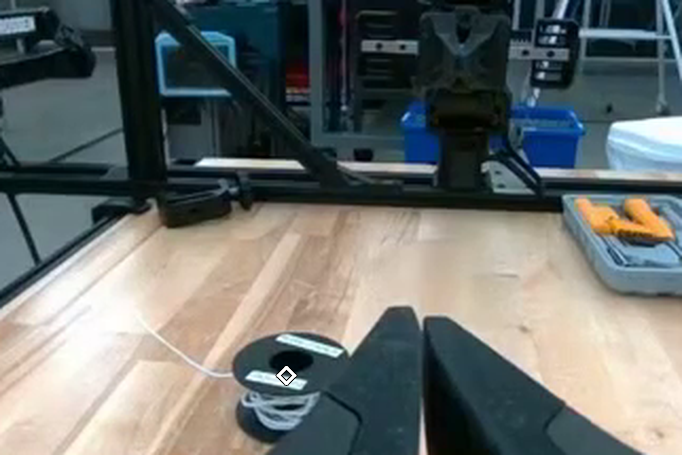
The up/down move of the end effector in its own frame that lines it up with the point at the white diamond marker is 0.155 meters down.
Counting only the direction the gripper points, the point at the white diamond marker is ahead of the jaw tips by 0.229 meters.
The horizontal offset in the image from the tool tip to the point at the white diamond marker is 0.050 meters left.
